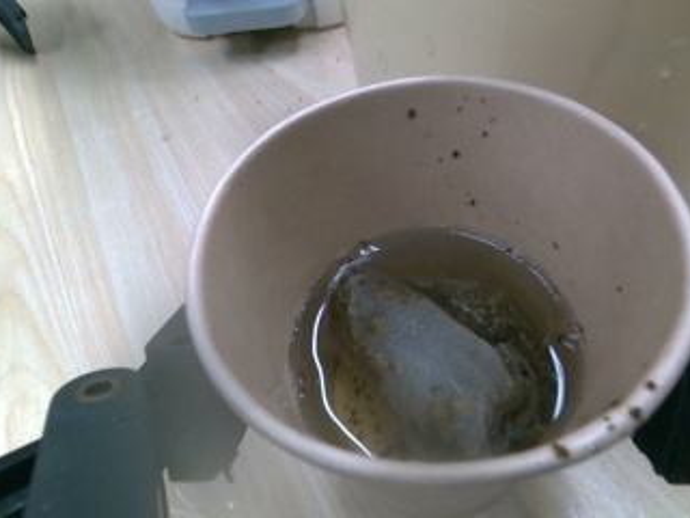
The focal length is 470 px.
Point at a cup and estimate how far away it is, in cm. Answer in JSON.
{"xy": [371, 167], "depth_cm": 9.6}
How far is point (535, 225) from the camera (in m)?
0.094
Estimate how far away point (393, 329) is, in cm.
8.9
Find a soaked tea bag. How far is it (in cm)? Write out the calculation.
Pixel: (445, 393)
Edges: (341, 363), (527, 363)
Apparent size = 527 − 341 = 186 px
Physical size ≈ 3.5 cm
Depth = focal length × physical size ÷ apparent size = 470 × 3.5 ÷ 186 = 8.8 cm
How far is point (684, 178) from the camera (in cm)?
13.3
